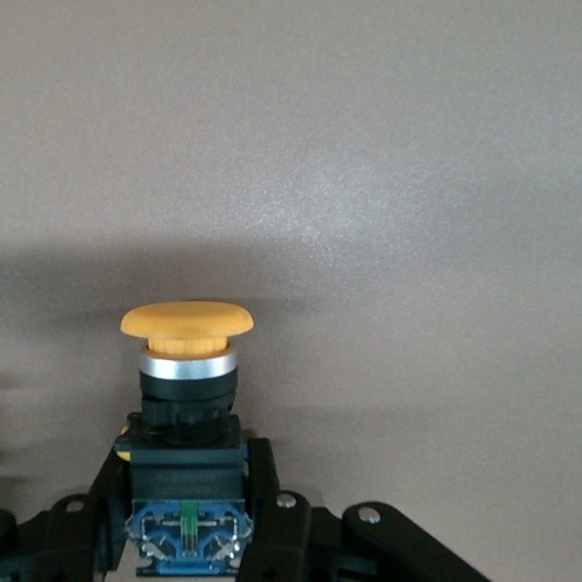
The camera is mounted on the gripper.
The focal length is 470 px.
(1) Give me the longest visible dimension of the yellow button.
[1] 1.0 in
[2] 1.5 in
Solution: 2
